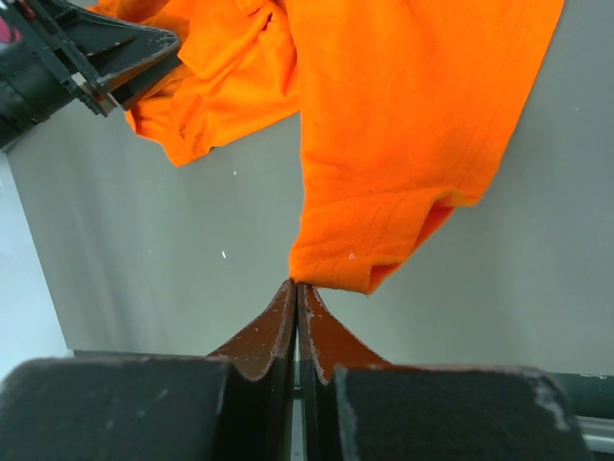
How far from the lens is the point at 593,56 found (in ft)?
0.637

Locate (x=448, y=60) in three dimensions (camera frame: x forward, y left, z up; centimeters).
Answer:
(22.9, -8.7, 10.6)

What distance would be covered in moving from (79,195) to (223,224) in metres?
0.323

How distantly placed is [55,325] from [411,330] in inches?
31.81

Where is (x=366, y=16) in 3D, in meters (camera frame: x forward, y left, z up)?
(0.233, -0.037, 0.135)

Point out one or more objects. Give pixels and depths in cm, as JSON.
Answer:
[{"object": "orange t-shirt", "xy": [413, 115], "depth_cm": 23.8}]

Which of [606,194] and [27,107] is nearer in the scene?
[606,194]

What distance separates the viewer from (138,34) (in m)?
0.321

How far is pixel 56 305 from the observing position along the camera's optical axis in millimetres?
735

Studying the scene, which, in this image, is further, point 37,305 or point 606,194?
point 37,305

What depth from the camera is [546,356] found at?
0.239m

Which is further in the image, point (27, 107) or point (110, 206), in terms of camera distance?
point (110, 206)

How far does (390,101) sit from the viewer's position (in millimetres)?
238

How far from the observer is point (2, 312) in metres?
0.734

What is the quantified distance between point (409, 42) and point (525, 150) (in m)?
0.096

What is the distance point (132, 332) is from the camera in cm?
56.5

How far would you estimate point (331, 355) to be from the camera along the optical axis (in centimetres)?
7.6

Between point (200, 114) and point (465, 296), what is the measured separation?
0.903 ft
